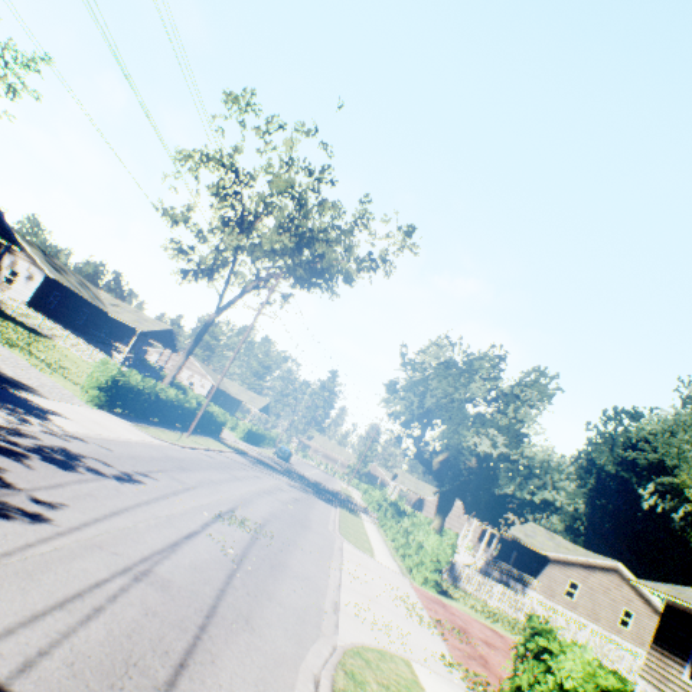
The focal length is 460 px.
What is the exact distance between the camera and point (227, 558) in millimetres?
9987

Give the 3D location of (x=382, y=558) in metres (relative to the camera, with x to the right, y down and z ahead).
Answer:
(1.70, 9.93, 20.83)

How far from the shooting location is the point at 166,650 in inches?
216

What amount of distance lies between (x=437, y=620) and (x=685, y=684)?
994 cm

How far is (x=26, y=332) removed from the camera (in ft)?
99.7

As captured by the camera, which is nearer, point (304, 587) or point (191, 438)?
point (304, 587)

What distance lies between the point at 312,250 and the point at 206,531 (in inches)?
941

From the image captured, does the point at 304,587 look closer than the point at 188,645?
No

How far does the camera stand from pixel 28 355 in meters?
23.0

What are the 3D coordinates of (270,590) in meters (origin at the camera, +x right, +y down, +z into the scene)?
(-1.60, 5.19, 9.41)

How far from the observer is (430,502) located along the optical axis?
232ft

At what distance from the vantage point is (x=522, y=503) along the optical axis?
25862 mm

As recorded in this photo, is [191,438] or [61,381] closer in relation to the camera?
[61,381]

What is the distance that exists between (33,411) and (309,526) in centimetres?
1135

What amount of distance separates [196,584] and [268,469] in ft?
94.9

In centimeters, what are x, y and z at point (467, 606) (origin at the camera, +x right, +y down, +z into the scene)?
(565, 1216, 2080)

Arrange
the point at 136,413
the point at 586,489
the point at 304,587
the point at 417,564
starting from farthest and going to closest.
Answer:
the point at 586,489 → the point at 136,413 → the point at 417,564 → the point at 304,587

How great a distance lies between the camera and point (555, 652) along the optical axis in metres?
8.09

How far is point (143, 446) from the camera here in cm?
1789

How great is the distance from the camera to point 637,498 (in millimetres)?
53000

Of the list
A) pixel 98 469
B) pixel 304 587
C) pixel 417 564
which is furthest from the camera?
pixel 417 564

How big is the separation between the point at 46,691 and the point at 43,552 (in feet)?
9.17

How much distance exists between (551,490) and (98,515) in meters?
22.3
